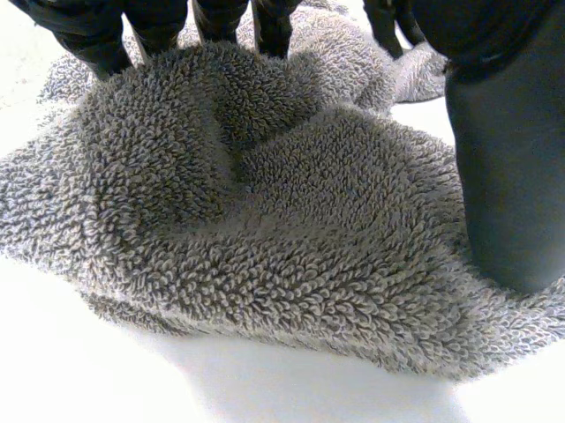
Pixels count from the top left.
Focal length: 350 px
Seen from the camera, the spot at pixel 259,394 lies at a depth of 5.5 inches.
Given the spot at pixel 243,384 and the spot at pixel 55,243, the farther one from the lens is the spot at pixel 243,384.
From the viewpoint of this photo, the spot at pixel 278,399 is 5.5 inches away.
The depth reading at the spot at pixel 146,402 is 5.4 inches.
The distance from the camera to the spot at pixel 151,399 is 5.5 inches.
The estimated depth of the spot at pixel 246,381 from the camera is 5.6 inches.
